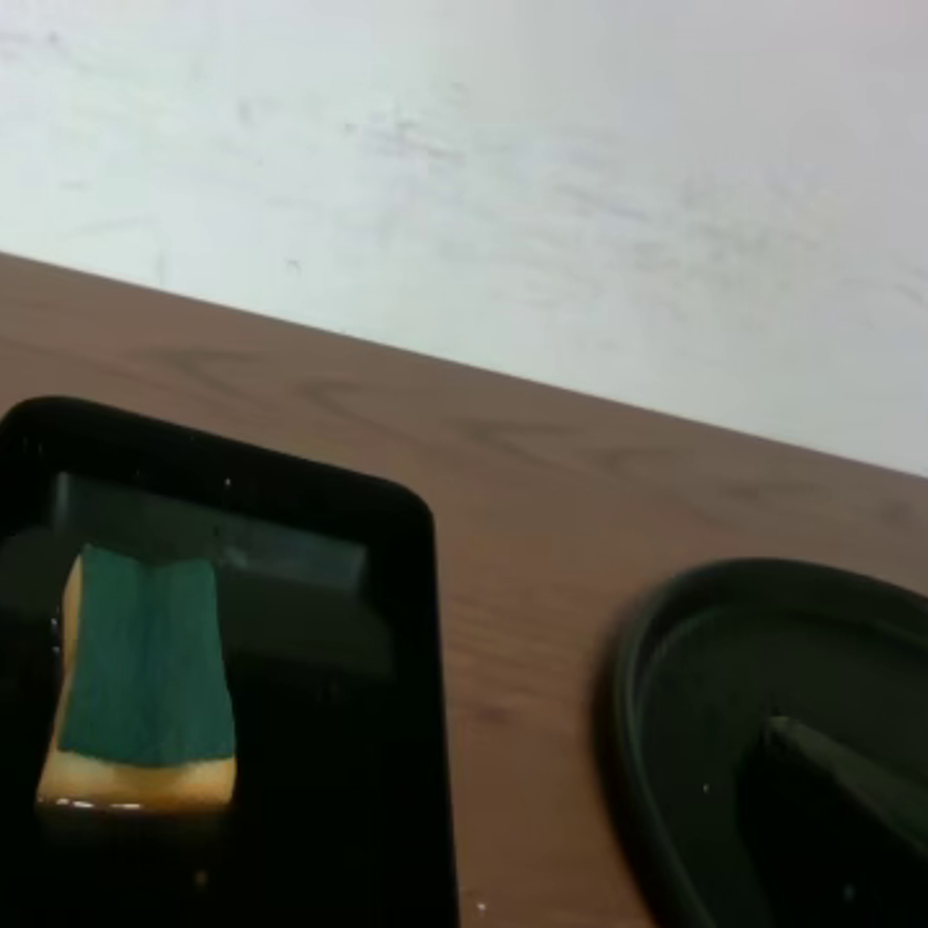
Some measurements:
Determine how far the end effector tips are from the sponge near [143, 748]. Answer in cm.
18.5 cm.
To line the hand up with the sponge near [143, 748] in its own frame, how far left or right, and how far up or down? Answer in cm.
Left by 6.5 cm / down by 12.1 cm.
